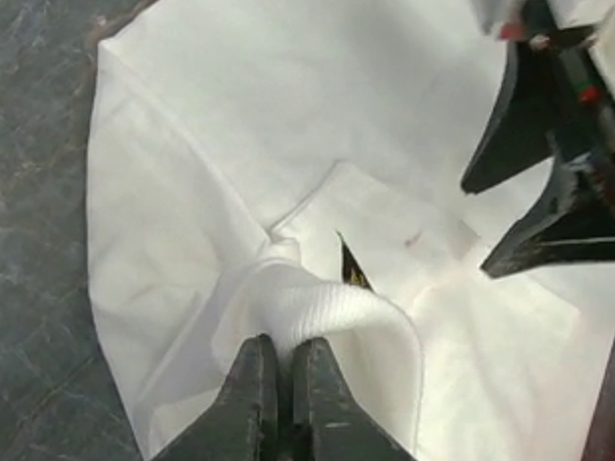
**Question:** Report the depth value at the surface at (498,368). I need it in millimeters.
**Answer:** 463 mm

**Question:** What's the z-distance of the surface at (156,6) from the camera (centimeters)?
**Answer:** 47.2 cm

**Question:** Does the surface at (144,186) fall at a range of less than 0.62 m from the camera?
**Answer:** yes

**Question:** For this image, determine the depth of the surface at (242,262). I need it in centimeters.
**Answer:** 43.6 cm

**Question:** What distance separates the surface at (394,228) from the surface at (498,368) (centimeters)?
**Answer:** 10.3 cm

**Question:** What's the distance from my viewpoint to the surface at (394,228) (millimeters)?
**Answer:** 472 mm

